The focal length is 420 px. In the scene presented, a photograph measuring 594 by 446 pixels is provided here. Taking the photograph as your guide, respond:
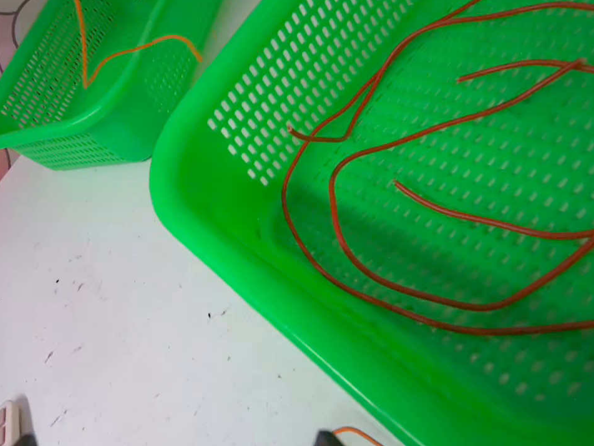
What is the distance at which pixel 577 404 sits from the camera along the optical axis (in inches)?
8.60

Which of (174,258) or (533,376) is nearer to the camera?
(533,376)

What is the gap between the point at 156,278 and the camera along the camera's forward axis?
33.1 centimetres

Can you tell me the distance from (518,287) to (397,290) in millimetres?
53

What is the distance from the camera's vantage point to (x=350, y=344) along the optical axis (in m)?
0.161

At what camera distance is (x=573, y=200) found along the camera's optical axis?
10.29 inches

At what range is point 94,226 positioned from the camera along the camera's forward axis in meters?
0.393

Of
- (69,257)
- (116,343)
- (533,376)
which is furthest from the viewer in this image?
(69,257)

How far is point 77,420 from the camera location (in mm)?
290

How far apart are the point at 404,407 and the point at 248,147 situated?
0.640ft

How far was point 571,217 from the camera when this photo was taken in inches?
10.14

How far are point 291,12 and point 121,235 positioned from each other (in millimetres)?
230

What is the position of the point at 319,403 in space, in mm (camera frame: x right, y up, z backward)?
(9, -94, -250)

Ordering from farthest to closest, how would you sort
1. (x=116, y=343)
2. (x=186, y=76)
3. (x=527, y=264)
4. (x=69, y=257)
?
1. (x=186, y=76)
2. (x=69, y=257)
3. (x=116, y=343)
4. (x=527, y=264)

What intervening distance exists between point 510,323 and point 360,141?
14.1 centimetres

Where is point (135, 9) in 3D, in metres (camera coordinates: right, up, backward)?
(-0.243, 0.303, -0.589)

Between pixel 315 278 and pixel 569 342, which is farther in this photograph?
pixel 315 278

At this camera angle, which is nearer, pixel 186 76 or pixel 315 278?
pixel 315 278

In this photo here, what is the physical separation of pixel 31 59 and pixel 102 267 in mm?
308

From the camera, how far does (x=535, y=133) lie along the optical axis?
0.286m

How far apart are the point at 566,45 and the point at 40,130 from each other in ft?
1.256

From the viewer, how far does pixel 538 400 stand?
8.78 inches

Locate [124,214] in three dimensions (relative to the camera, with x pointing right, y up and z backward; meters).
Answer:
(-0.170, 0.008, -0.385)
